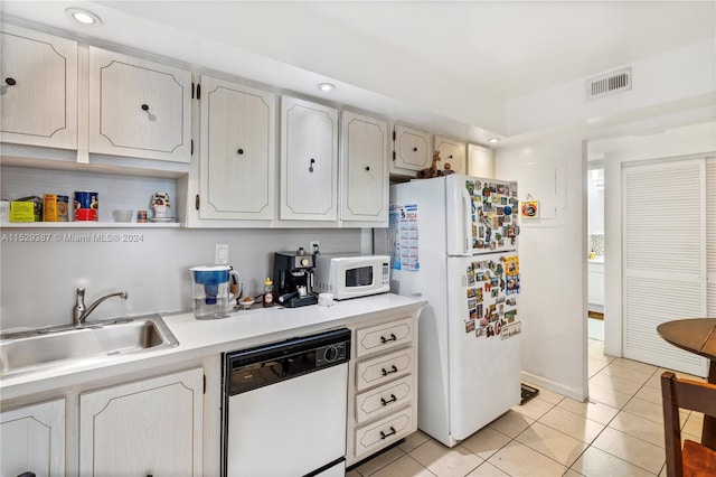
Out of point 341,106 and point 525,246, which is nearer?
point 341,106

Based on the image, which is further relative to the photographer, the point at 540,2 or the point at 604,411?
the point at 604,411

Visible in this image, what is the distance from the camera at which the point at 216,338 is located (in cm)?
145

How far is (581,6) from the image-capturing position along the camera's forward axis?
175cm

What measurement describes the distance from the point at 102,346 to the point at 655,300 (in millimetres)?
4455

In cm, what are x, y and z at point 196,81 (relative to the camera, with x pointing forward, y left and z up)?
(169, 80, 78)

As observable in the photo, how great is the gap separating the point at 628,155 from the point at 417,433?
3.35 metres

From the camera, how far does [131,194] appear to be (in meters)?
1.79

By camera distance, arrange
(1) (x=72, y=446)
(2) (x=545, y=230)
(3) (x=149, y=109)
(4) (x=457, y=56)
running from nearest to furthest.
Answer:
(1) (x=72, y=446) < (3) (x=149, y=109) < (4) (x=457, y=56) < (2) (x=545, y=230)

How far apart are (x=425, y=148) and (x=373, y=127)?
557mm

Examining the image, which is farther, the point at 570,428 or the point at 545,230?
the point at 545,230

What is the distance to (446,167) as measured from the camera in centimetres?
277

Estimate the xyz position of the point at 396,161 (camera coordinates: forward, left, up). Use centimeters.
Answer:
(251, -28, 56)

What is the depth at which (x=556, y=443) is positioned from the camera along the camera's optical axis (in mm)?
2203

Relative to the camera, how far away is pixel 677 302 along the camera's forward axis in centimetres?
320

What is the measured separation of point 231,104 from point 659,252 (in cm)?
396

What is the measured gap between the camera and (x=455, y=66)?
238 cm

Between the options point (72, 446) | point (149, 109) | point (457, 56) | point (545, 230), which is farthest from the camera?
point (545, 230)

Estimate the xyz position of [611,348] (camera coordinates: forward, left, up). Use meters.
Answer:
(3.67, -2.73, -1.19)

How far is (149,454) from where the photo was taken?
1276 mm

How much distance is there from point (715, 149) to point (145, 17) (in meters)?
4.20

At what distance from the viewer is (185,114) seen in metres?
1.64

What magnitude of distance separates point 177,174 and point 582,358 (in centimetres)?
317
